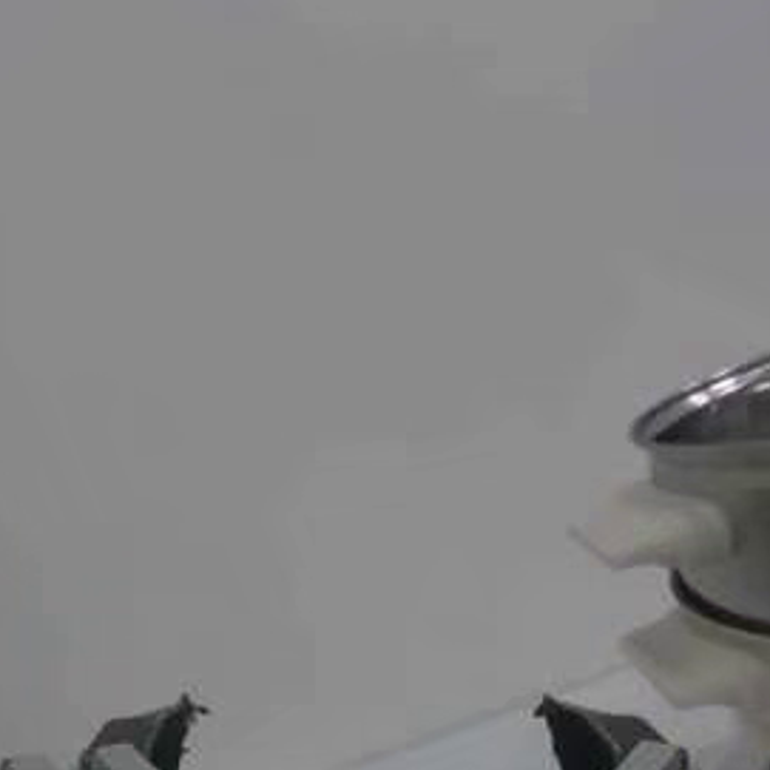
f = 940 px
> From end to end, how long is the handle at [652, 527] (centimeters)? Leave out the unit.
6.0
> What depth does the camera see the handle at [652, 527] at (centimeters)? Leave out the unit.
35.5
